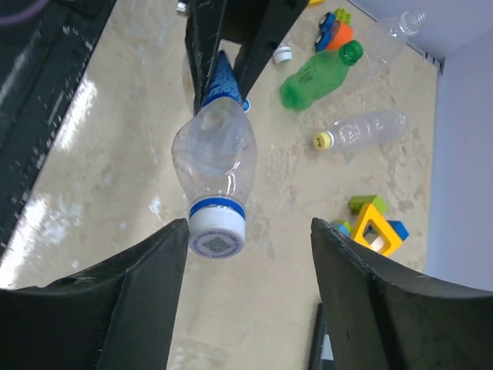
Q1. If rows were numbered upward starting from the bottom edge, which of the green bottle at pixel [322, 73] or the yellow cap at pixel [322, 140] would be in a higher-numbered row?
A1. the green bottle

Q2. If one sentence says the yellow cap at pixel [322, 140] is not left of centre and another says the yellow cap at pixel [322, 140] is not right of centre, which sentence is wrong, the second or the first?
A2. the second

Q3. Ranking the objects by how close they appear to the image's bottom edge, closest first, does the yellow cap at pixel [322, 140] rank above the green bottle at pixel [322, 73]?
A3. yes

